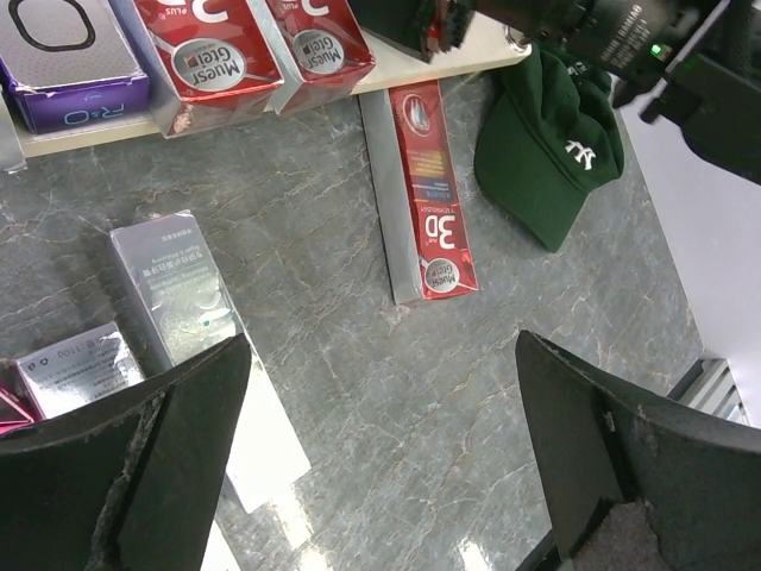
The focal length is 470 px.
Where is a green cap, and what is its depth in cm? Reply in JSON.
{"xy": [548, 148], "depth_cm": 45.3}
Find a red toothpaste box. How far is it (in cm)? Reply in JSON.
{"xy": [429, 256], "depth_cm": 35.5}
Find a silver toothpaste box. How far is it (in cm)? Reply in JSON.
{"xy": [186, 309], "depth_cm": 25.4}
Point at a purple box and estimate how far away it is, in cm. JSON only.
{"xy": [73, 74], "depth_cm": 18.2}
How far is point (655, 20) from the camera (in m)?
0.22
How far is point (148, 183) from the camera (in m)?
0.29
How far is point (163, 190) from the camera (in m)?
0.29
